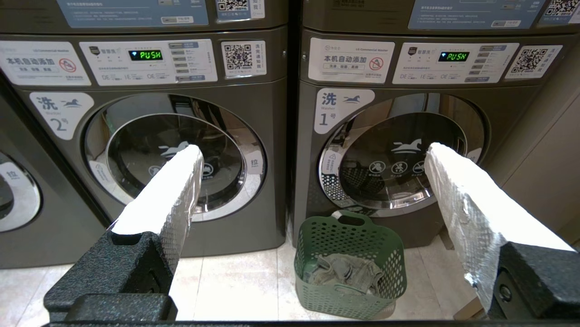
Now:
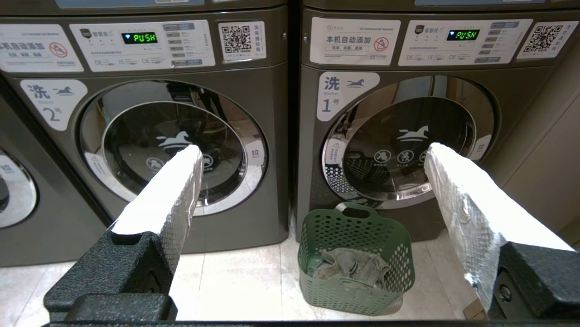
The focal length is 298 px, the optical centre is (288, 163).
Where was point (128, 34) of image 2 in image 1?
[134, 52]
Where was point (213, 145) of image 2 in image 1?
[213, 152]
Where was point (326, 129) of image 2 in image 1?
[323, 140]
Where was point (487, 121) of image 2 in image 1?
[478, 136]
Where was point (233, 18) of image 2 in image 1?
[235, 38]
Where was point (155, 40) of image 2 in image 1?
[160, 57]
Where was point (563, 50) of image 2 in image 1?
[548, 71]
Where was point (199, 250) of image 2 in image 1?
[197, 254]
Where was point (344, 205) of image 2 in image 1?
[340, 213]
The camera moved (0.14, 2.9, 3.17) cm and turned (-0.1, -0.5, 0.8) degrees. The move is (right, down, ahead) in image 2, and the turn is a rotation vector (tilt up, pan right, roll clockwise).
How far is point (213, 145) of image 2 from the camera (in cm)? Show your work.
Same point in image 1: (213, 152)
Lens distortion: small
Corrected for the turn = (213, 152) rotated by (0.1, 0.5, -0.8) degrees = (216, 153)
Shift in y = 153 - 145 = 8 px, too small to triangulate
Depth ≈ 88.9 cm
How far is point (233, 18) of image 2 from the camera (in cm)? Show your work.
Same point in image 1: (235, 38)
Lens distortion: small
Corrected for the turn = (235, 38) rotated by (0.1, 0.5, -0.8) degrees = (236, 38)
Shift in y = 38 - 18 = 20 px
Pixels from centre = 38 - 163 = -125 px
Depth = (focal length * move down - pixels from centre * move ahead) / shift = (298 * 2.9 - (-125) * 3.17) / 20 = (864.2 - (-396.25)) / 20 = 1260.45 / 20 = 63.0 cm
